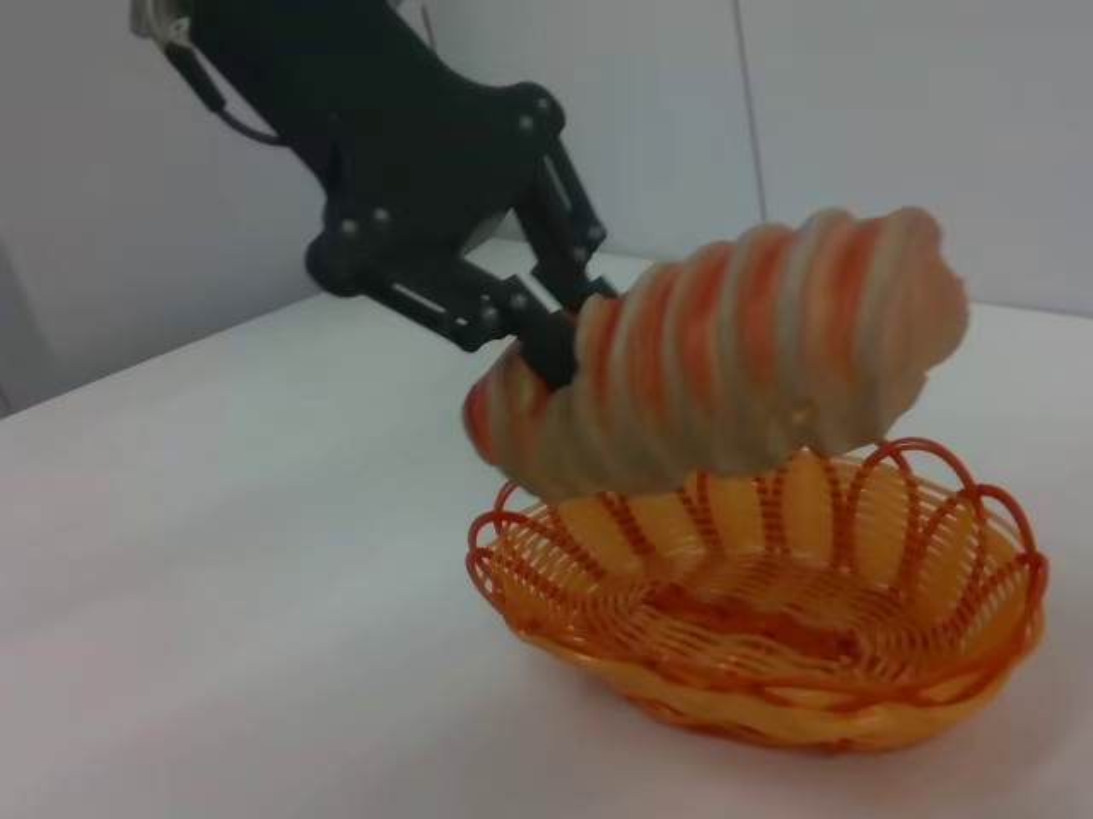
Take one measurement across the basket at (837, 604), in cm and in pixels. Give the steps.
Physical span ≈ 15.4 cm
Edge pixels: (520, 638), (1046, 576)
Span in the image = √((1046 − 520)² + (638 − 576)²) = 530 px
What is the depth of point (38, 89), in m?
0.822
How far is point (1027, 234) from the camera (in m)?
0.548
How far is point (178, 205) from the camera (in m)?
0.900
